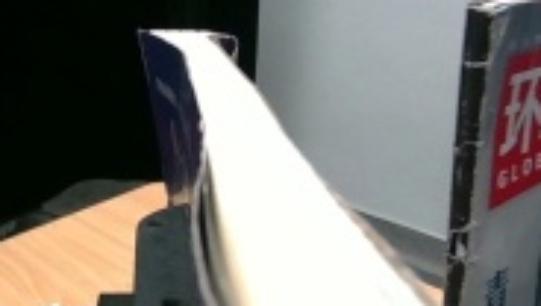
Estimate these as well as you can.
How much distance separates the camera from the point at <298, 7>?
Roughly 1.84 m from the viewpoint.
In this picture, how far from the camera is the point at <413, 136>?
1.72 m from the camera.
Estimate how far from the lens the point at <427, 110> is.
It's about 1.68 m away.
